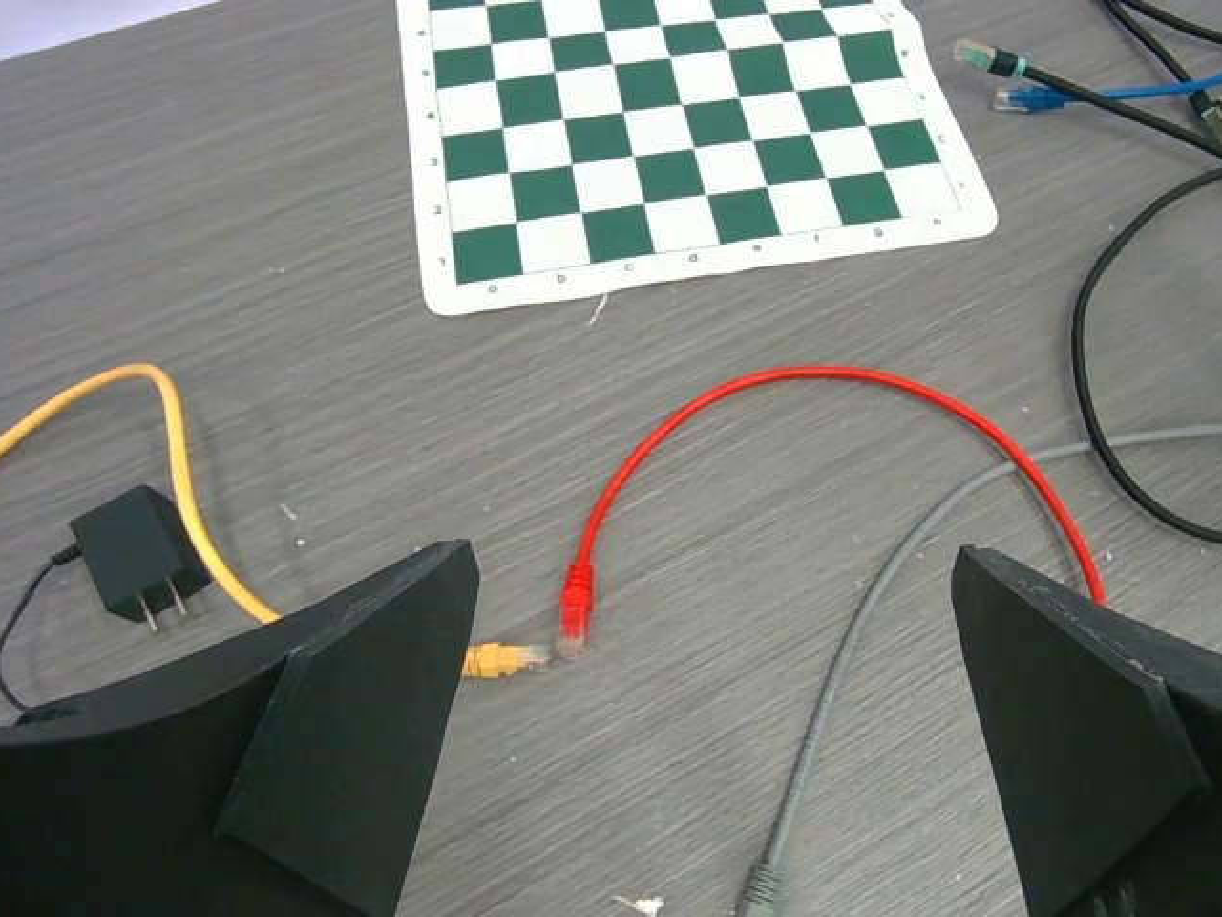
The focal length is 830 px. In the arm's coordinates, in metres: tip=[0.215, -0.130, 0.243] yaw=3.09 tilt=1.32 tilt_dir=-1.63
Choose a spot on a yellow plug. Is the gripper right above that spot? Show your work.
Yellow plug: at (501, 660)
Going straight down, the gripper lands at: (694, 734)
Error right in the image ≈ -0.087 m
Error up in the image ≈ 0.031 m
Image right, in the arm's axes = (cos(yaw), sin(yaw)) = (cos(3.09), sin(3.09)) = (-0.999, 0.052)
Image up, in the arm's axes = (-sin(yaw), cos(yaw)) = (-0.052, -0.999)
Move = error right * image right + error up * image up = -0.087 * (-0.999, 0.052) + 0.031 * (-0.052, -0.999) = (0.085, -0.035) m
Target = tip + move = (0.215, -0.130) + (0.085, -0.035) = (0.300, -0.165) m
Length of the move = sqrt(0.085^2 + (-0.035)^2) = 0.092 m
Lined up (within 0.02 m)? 0.092 >= 0.02, so no
